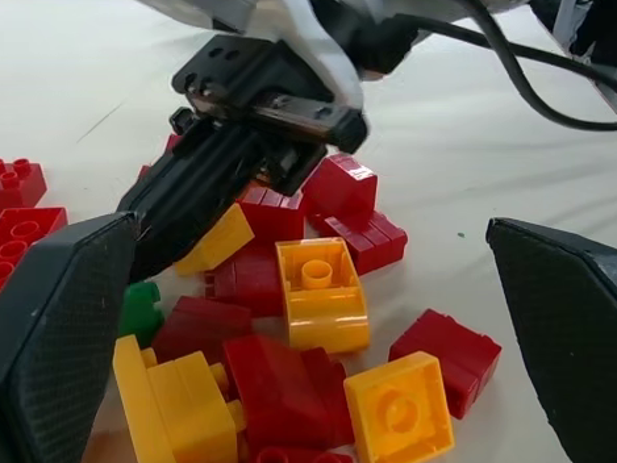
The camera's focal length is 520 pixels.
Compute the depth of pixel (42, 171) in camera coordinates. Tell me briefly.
309 millimetres from the camera.
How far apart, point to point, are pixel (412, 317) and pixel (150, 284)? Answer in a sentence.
I'd say 102 millimetres.
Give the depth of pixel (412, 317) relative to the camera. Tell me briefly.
211 millimetres.
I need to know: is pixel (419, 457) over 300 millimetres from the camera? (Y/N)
N.
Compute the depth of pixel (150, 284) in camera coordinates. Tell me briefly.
About 185 millimetres.
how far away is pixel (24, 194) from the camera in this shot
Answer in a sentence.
The camera is 262 millimetres from pixel (24, 194).
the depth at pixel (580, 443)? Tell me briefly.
About 79 millimetres.
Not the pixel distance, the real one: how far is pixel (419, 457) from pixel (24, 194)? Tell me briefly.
approx 226 millimetres
